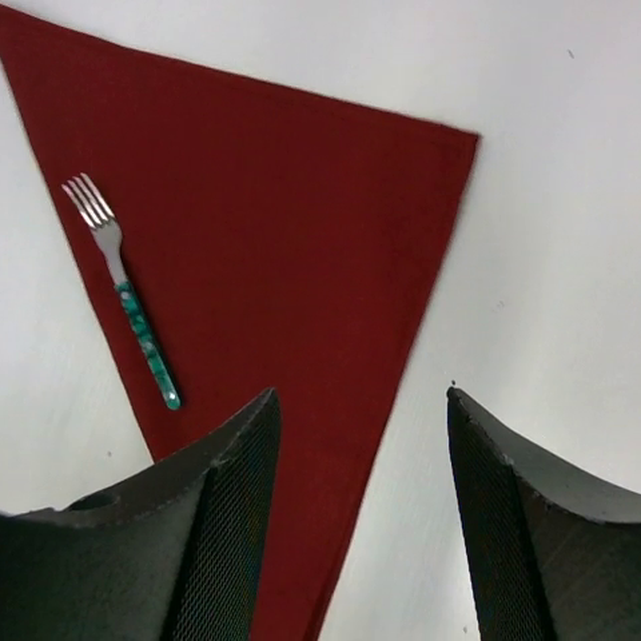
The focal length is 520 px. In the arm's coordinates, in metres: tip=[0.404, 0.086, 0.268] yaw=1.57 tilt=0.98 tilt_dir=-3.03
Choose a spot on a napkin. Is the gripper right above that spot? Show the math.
Napkin: pixel (291, 227)
Spot straight below the gripper: (418, 383)
Error right in the picture ≈ -0.100 m
Error up in the picture ≈ 0.125 m
Picture right, in the arm's axes = (cos(yaw), sin(yaw)) = (cos(1.57), sin(1.57)) = (0.001, 1.000)
Picture up, in the arm's axes = (-sin(yaw), cos(yaw)) = (-1.000, 0.001)
Move = error right * picture right + error up * picture up = -0.100 * (0.001, 1.000) + 0.125 * (-1.000, 0.001) = (-0.125, -0.100) m
Goal = tip + move = (0.404, 0.086) + (-0.125, -0.100) = (0.279, -0.014) m
Length of the move = sqrt((-0.125)^2 + (-0.100)^2) = 0.160 m
Lined up (within 0.02 m)? 0.160 >= 0.02, so no
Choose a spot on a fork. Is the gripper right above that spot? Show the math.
Fork: pixel (124, 294)
Spot straight below the gripper: (418, 383)
Error right in the picture ≈ -0.244 m
Error up in the picture ≈ 0.075 m
Picture right, in the arm's axes = (cos(yaw), sin(yaw)) = (cos(1.57), sin(1.57)) = (0.001, 1.000)
Picture up, in the arm's axes = (-sin(yaw), cos(yaw)) = (-1.000, 0.001)
Move = error right * picture right + error up * picture up = -0.244 * (0.001, 1.000) + 0.075 * (-1.000, 0.001) = (-0.075, -0.244) m
Goal = tip + move = (0.404, 0.086) + (-0.075, -0.244) = (0.329, -0.158) m
Length of the move = sqrt((-0.075)^2 + (-0.244)^2) = 0.255 m
Lined up (within 0.02 m)? 0.255 >= 0.02, so no
